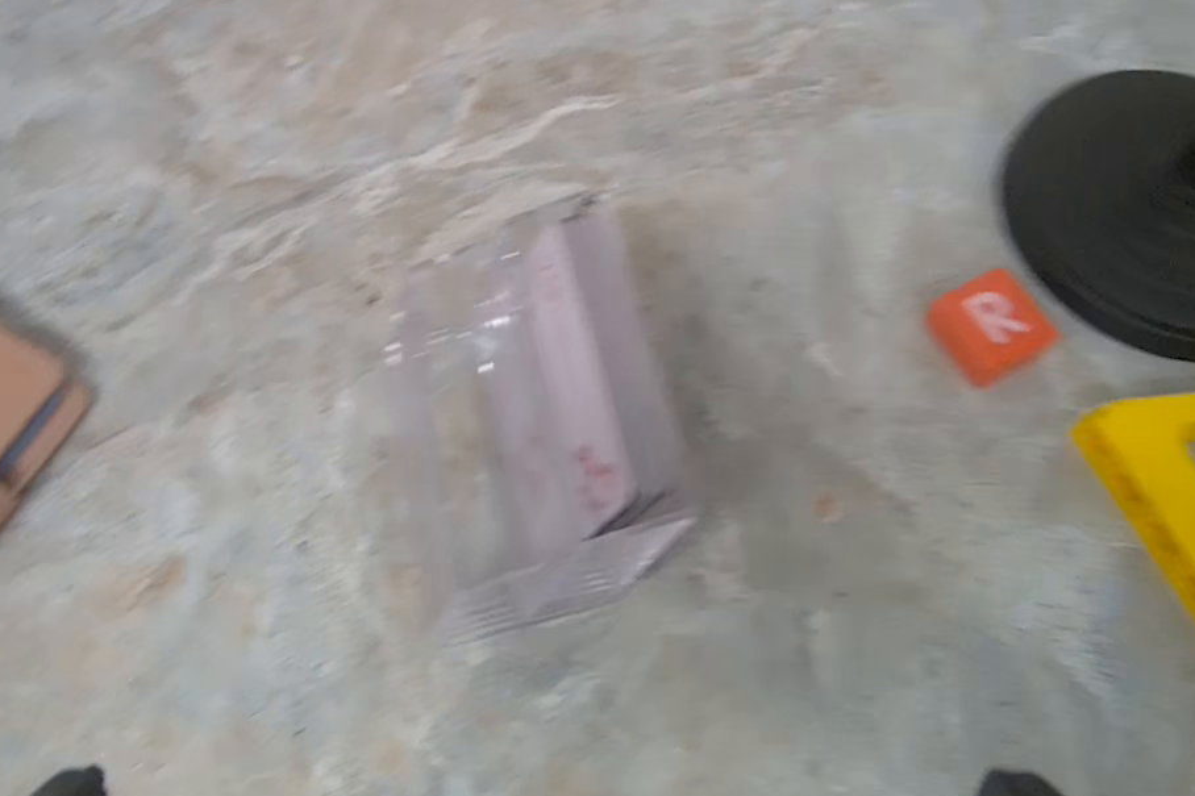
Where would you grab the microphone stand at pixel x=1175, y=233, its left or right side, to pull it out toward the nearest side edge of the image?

Right.

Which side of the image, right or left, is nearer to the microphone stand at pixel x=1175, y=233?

Right.

